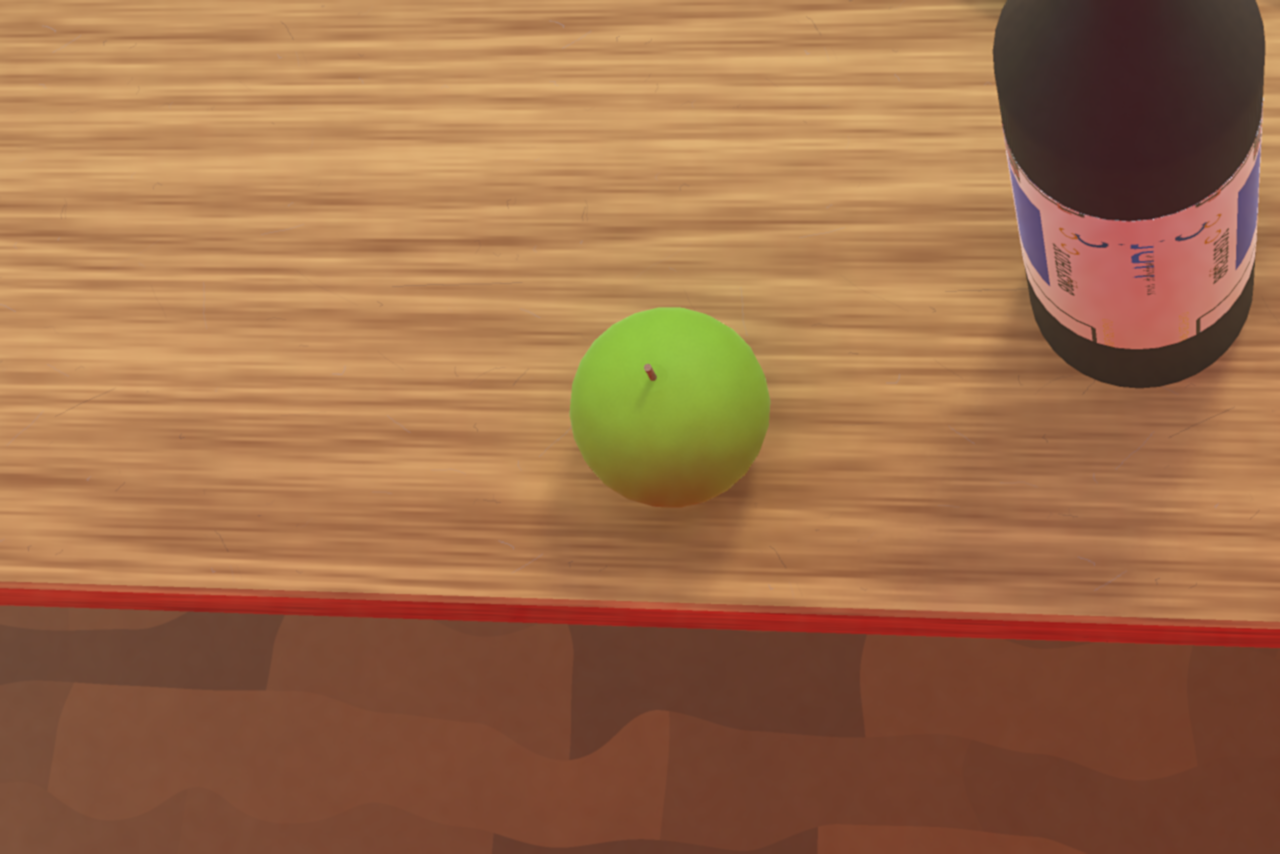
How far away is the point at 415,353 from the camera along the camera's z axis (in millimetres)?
1019

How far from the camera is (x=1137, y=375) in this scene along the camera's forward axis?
3.125 ft

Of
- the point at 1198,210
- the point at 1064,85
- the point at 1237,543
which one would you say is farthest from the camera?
the point at 1237,543

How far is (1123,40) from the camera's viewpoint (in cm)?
75.6

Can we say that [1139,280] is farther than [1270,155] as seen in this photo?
No

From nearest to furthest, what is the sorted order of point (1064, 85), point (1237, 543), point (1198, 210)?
1. point (1064, 85)
2. point (1198, 210)
3. point (1237, 543)

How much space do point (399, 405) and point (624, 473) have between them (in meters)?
0.11

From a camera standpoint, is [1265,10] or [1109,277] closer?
[1109,277]

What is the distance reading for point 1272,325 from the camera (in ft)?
3.16

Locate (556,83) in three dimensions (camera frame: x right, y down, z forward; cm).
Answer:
(-3.1, -12.6, 104.2)

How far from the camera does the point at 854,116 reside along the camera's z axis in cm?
101.6

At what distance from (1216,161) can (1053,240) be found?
74 mm

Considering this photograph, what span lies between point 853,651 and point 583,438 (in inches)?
32.58

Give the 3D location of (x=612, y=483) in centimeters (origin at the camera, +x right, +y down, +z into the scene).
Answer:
(-0.9, 1.9, 95.0)

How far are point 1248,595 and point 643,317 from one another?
22.0 cm

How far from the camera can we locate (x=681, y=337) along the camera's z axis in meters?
0.94

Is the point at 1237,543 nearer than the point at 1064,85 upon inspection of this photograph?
No

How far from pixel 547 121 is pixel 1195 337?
0.836 ft

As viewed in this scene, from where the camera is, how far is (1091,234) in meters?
0.84

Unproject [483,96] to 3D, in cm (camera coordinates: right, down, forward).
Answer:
(-5.8, -12.1, 104.6)

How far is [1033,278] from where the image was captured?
0.93 m

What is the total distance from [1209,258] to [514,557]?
266mm

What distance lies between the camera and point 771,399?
0.99 metres
